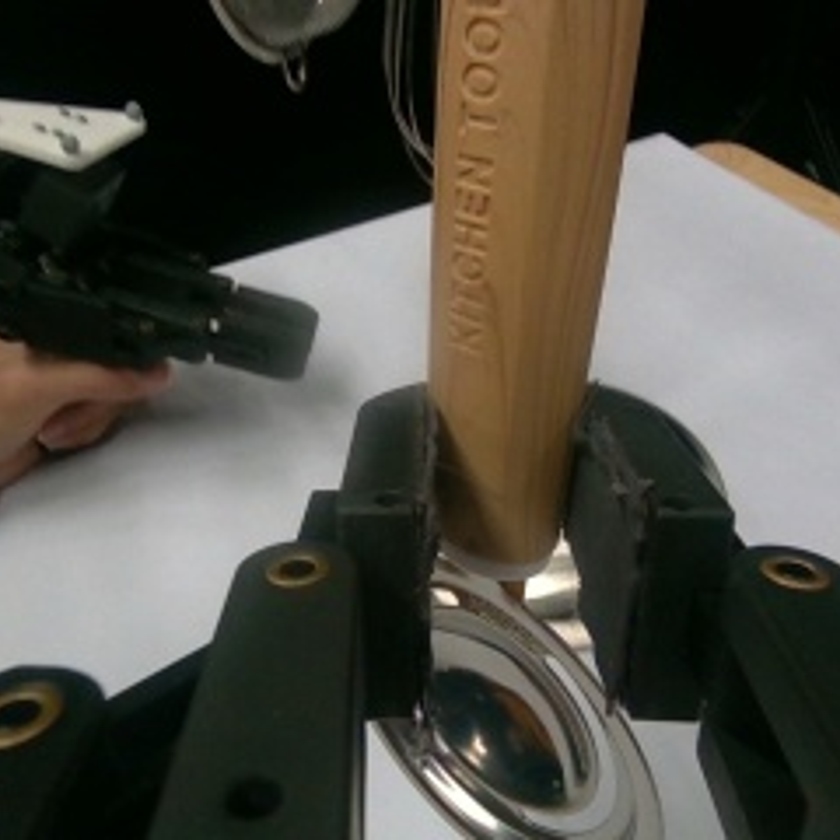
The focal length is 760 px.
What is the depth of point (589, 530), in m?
0.092
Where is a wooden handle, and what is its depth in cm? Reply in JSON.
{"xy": [537, 57], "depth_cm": 7.5}
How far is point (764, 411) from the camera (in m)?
0.347
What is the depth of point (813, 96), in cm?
135.4
